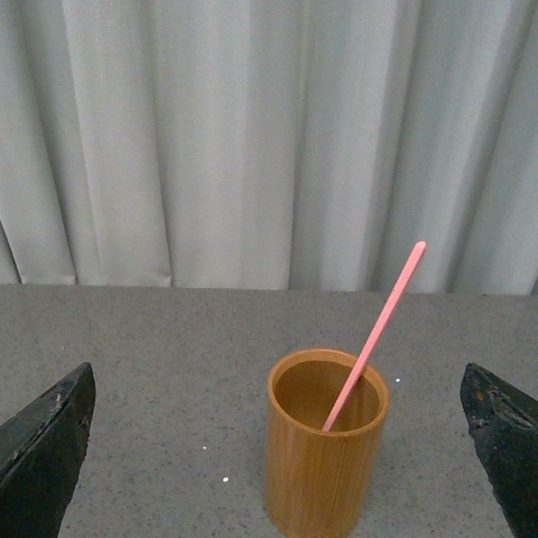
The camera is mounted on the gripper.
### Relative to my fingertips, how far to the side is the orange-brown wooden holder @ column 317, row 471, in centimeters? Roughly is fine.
5 cm right

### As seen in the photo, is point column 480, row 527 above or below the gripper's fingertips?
Below

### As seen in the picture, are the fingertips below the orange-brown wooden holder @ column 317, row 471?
No

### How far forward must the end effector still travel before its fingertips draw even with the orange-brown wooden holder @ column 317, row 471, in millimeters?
Approx. 113 mm

